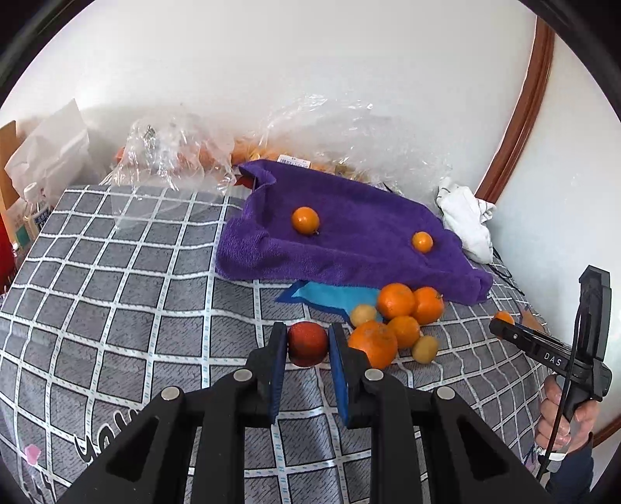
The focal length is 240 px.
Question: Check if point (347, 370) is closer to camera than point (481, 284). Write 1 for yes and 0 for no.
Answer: 1

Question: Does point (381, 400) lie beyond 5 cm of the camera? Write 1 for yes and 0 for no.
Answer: 1

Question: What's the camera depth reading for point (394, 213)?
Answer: The depth is 41.2 cm.

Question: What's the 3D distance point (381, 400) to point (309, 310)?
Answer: Looks like 14.5 cm.

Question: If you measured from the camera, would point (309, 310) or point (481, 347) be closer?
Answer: Looks like point (309, 310).

